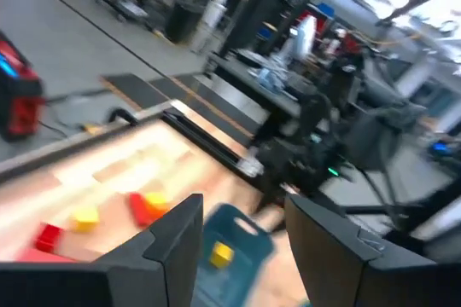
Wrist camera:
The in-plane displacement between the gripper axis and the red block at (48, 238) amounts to 26.3 centimetres to the left and 19.5 centimetres down.
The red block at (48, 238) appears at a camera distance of 40.3 centimetres.
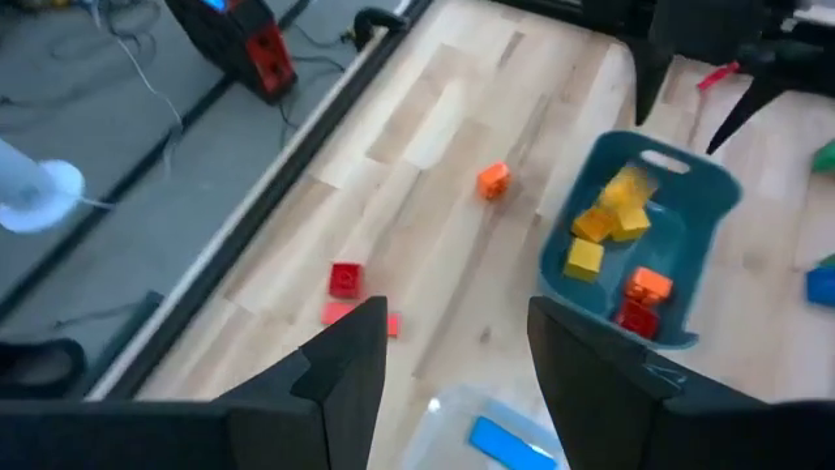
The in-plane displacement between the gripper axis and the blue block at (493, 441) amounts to 5.3 centimetres to the right and 23.7 centimetres down.
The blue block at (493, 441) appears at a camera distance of 36.8 centimetres.
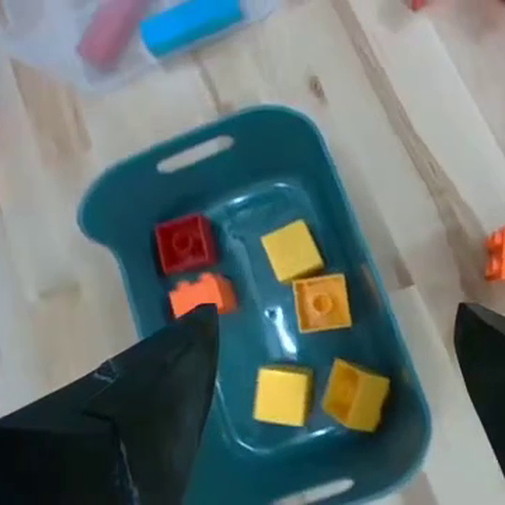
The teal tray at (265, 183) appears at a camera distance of 31.4 centimetres.
